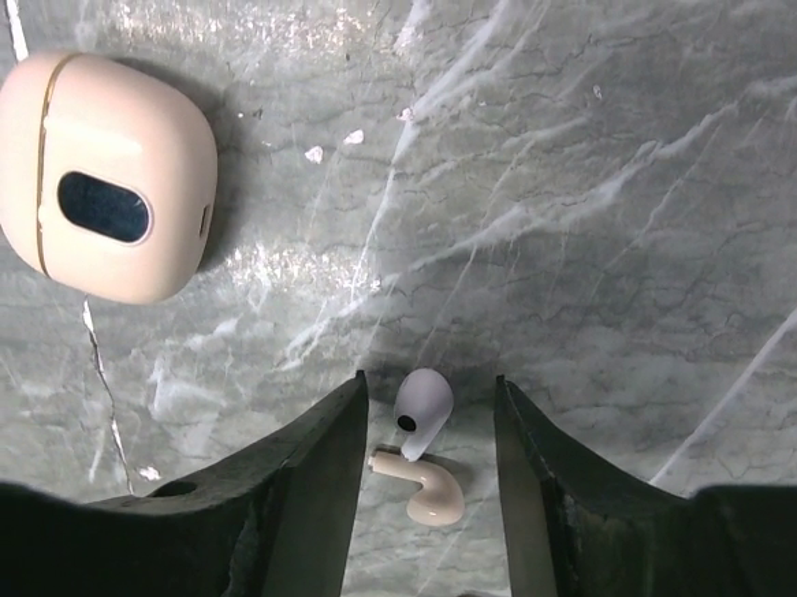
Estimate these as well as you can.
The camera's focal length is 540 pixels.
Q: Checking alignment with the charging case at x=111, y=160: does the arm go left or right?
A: Going by the photo, left.
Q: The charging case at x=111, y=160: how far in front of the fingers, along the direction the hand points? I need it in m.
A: Around 0.014 m forward.
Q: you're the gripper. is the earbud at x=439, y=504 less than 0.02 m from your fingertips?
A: no
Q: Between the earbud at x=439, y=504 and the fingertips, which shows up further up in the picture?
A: The fingertips are further up in the picture.
